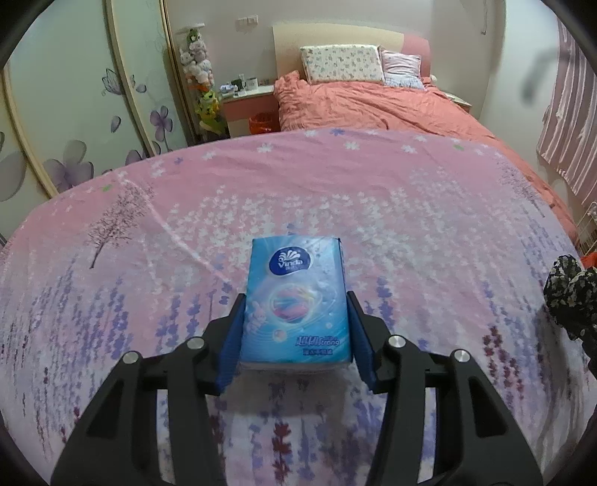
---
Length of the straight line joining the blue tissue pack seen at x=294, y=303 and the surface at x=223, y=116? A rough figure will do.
1968 millimetres.
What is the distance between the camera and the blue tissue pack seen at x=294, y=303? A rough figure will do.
100 millimetres.
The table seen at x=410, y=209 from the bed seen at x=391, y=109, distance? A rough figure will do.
1257 millimetres.
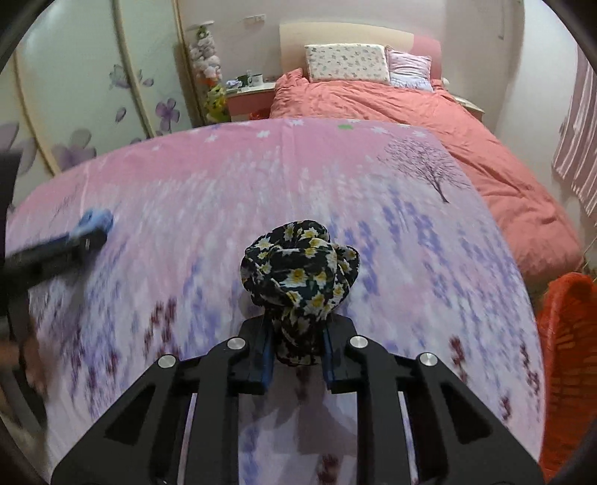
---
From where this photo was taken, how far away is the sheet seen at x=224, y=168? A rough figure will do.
235 millimetres.
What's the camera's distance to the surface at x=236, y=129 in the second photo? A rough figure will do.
305 millimetres.
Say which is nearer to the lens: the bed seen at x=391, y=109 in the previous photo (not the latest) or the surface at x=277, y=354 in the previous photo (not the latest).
The surface at x=277, y=354 in the previous photo (not the latest).
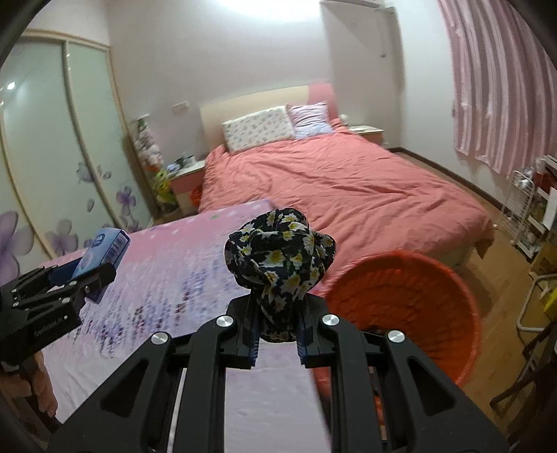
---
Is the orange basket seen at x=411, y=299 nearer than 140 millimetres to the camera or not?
No.
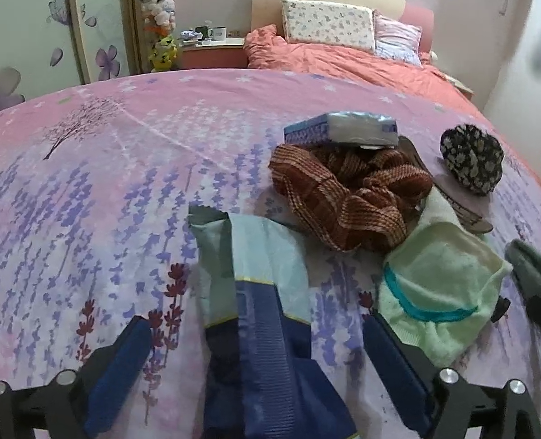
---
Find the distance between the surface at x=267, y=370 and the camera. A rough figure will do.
69 millimetres.
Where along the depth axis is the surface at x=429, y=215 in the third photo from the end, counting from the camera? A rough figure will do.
175 millimetres.
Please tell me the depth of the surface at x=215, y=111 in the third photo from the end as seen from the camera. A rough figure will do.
1733 millimetres.
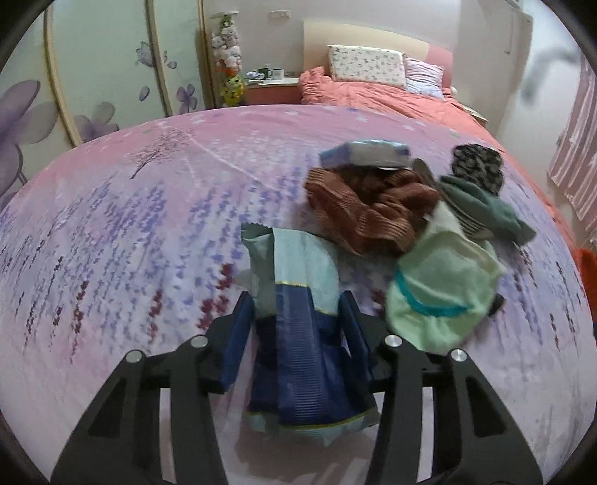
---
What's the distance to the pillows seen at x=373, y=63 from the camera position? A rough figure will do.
1370 millimetres.
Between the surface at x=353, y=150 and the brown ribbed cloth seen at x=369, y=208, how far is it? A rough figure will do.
41 millimetres.
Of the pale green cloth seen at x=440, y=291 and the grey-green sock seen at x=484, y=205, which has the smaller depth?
The pale green cloth.
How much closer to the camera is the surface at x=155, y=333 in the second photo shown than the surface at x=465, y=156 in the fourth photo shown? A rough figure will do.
63 millimetres.
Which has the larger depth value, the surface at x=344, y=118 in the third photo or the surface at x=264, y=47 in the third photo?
The surface at x=344, y=118 in the third photo.
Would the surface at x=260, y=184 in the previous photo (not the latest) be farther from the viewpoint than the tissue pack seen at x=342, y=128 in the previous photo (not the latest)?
Yes.
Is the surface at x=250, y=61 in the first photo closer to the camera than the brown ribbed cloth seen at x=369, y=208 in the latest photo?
No.
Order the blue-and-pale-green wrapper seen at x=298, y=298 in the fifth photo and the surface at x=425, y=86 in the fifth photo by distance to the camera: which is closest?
The blue-and-pale-green wrapper seen at x=298, y=298 in the fifth photo.
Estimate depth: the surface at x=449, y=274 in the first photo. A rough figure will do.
140 millimetres.
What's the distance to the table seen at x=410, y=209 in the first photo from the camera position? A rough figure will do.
184 millimetres.
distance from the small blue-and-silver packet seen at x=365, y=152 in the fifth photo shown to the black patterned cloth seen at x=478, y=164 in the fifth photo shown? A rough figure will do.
133 millimetres.
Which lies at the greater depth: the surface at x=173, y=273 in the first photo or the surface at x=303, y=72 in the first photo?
The surface at x=303, y=72 in the first photo.
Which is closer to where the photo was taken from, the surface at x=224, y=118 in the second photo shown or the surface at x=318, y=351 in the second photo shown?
The surface at x=318, y=351 in the second photo shown.
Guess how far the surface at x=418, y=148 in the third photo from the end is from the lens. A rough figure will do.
2326 millimetres.
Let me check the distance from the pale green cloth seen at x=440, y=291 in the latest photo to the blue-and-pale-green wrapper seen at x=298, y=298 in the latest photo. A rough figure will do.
85 millimetres.
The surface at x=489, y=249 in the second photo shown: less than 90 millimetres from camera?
No.
